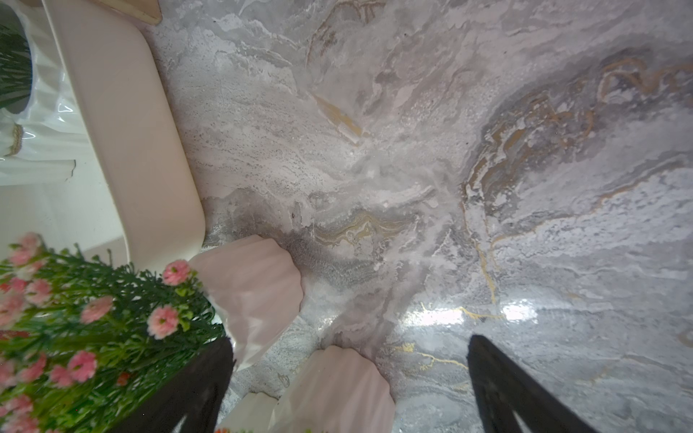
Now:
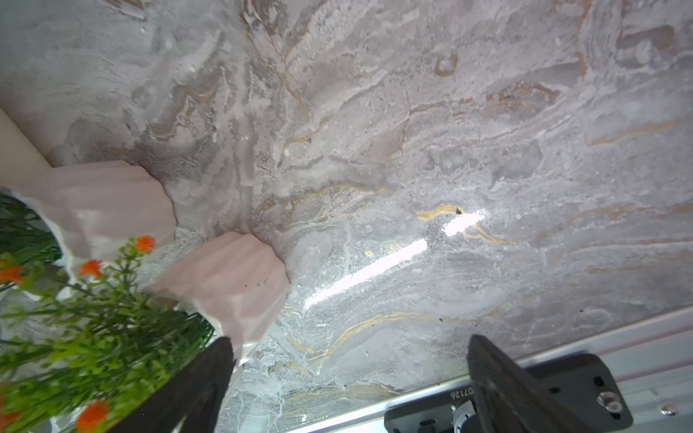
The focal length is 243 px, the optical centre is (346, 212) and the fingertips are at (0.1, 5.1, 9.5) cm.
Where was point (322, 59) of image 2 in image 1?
[537, 261]
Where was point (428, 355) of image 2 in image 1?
out of view
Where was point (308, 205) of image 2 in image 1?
[450, 371]
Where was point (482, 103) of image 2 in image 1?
out of view
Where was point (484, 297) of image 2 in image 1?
out of view
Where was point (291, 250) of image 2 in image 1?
[408, 397]
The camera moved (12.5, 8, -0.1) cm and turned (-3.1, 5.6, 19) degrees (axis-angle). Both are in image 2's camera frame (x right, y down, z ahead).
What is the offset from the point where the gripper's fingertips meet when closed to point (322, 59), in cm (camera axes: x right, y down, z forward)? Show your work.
Match in image 1: (537, 261)
Lens distortion: small
With the camera's turn undone = (537, 261) rotated by (3.1, -5.6, -19) degrees = (504, 189)
Disparity in x = 504 - 322 = 182 px
Pixels from centre = 504 - 346 = 158 px
Depth = (focal length * move right - pixels from centre * move ahead) / disparity = (243 * 12.5 - 158 * (-0.1)) / 182 = (3037.5 - (-15.8)) / 182 = 3053.3 / 182 = 16.8 cm
Right of the camera ~ -1.7 cm
Down from the camera ~ -9.8 cm
Offset = (right, down, depth) - fingertips = (-1.7, -9.8, 16.8) - (0.1, 5.1, 9.5) = (-1.8, -14.9, 7.3) cm
Between the fingers? no
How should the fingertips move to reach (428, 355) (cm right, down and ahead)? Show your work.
Match in image 1: out of view, so can't triangulate
Depth ~ 22.6 cm
Right of the camera ~ 7.6 cm
Down from the camera ~ 12.4 cm
Offset = (right, down, depth) - fingertips = (7.6, 12.4, 22.6) - (0.1, 5.1, 9.5) = (7.5, 7.3, 13.1) cm
Between the fingers? no
